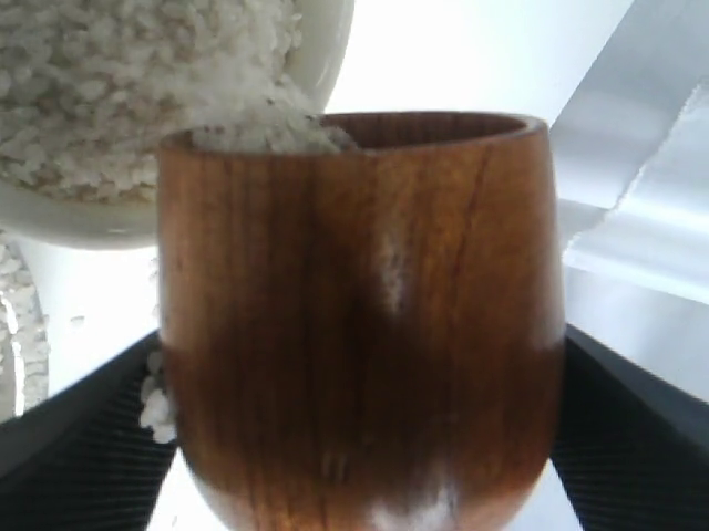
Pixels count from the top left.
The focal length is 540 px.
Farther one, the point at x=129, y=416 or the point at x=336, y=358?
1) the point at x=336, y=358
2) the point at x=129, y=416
2)
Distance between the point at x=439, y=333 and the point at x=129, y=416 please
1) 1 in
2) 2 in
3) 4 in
2)
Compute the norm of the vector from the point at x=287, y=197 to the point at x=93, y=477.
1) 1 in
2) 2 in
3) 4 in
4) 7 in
2)
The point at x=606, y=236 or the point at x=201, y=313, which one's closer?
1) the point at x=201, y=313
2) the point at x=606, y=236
1)
